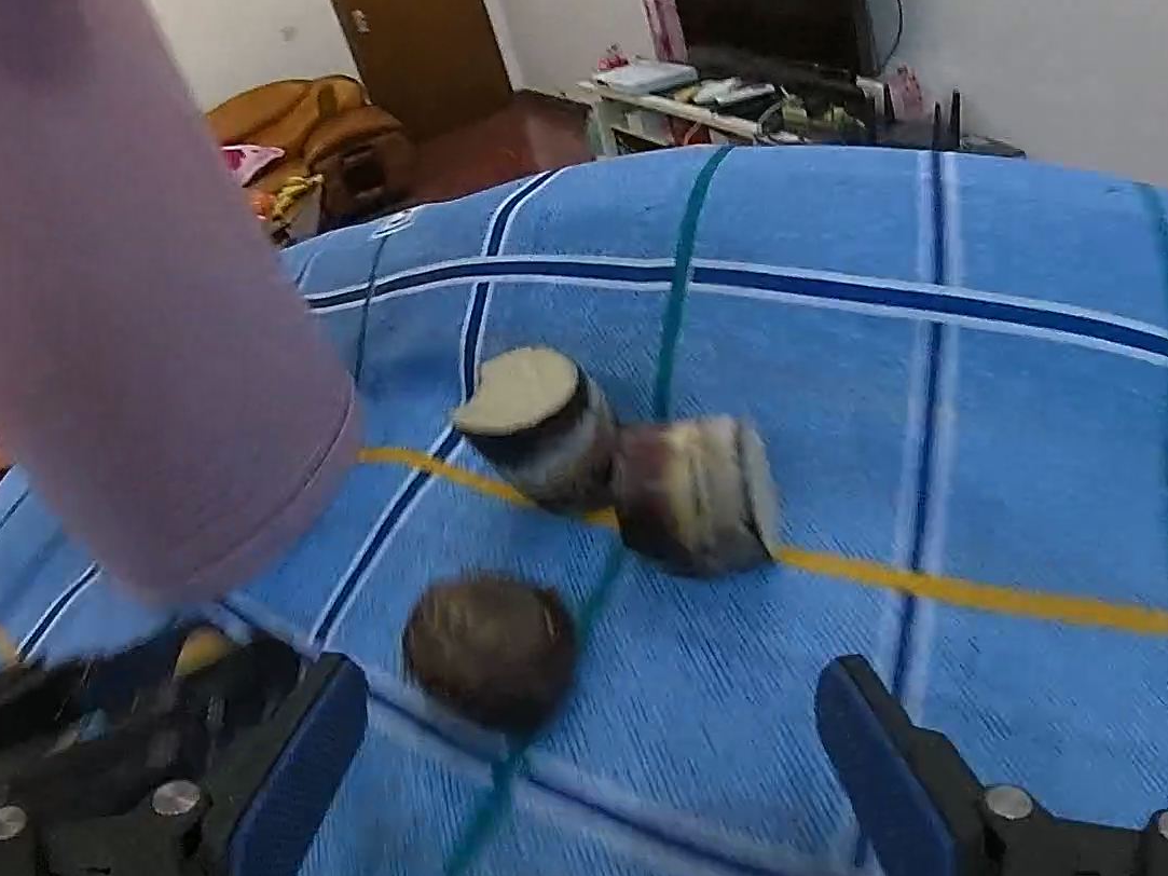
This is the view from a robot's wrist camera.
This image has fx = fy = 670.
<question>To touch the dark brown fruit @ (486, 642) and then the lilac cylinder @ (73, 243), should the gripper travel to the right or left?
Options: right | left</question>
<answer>left</answer>
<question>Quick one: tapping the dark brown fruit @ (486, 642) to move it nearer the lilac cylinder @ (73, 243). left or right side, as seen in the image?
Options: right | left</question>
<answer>right</answer>
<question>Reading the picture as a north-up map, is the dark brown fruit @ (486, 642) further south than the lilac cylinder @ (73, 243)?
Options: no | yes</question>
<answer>yes</answer>
